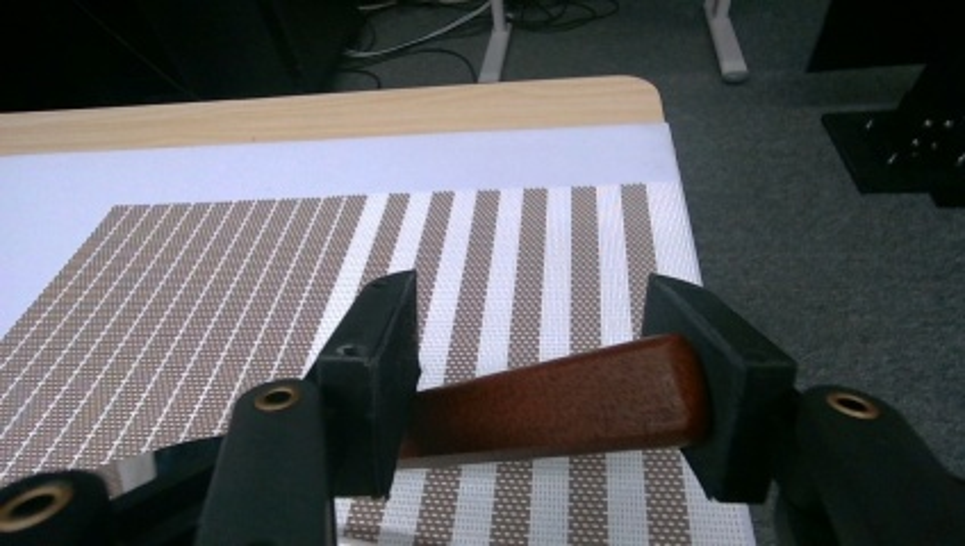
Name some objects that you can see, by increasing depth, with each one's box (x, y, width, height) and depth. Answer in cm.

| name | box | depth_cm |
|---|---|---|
| striped woven placemat | [0, 184, 753, 360] | 21.4 |
| black metal stand base | [822, 111, 143, 96] | 122.9 |
| white table leg | [706, 0, 43, 84] | 151.8 |
| white table leg | [478, 0, 34, 84] | 161.8 |

